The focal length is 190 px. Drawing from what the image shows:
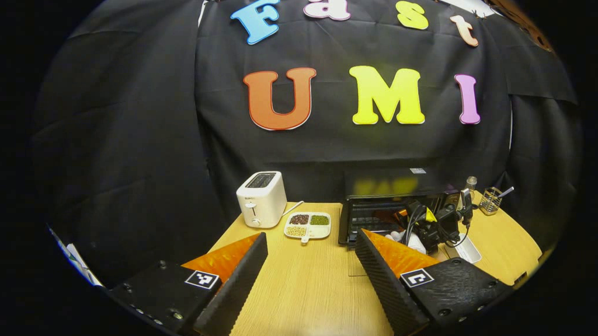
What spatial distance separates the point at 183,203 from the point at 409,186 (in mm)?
818

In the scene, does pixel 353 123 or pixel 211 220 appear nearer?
pixel 353 123

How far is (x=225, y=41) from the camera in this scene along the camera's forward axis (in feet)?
1.991

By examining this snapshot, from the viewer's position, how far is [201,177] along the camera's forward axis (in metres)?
0.743

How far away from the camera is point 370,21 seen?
1.749 feet

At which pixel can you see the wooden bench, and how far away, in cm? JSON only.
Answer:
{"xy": [315, 293], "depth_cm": 32.7}

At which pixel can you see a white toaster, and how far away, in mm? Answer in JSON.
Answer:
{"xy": [261, 199], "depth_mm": 544}

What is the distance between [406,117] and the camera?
2.154 ft

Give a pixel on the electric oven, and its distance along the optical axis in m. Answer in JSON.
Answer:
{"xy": [390, 205], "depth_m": 0.413}

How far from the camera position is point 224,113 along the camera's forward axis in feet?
2.334

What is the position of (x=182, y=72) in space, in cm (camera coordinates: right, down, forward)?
(-50.5, -44.2, 57.1)

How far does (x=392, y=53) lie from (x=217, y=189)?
1.069m

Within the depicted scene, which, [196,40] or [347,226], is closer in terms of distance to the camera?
[347,226]

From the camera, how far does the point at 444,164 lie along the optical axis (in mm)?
677

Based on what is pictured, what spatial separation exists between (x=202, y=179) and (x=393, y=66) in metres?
0.999

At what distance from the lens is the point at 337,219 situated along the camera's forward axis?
61.0cm

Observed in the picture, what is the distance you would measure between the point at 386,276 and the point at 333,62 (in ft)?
2.598

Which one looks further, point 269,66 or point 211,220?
point 211,220

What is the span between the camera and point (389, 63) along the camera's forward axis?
60.1 centimetres

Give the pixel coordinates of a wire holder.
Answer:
[490, 202]

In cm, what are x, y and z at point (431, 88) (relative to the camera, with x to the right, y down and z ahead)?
(57.8, -38.8, 59.3)
